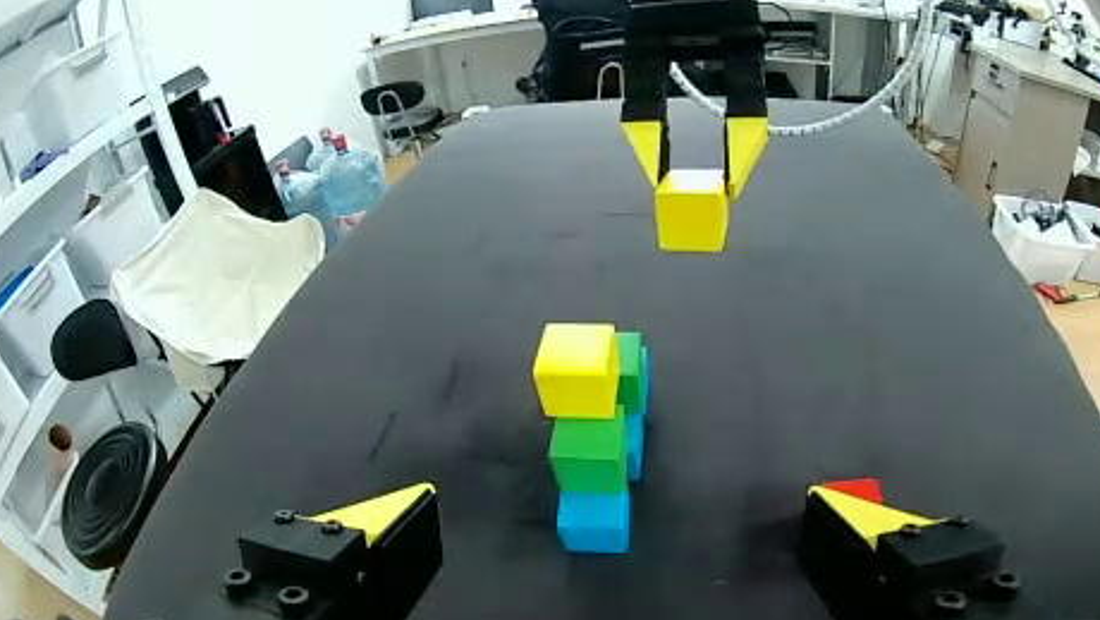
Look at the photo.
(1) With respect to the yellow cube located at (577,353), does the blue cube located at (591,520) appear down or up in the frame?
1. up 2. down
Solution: 2
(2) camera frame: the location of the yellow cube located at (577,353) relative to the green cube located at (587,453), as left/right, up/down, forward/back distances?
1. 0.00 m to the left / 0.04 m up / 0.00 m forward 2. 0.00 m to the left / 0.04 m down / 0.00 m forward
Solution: 1
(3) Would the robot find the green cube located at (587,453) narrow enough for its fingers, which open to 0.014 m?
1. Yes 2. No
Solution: 2
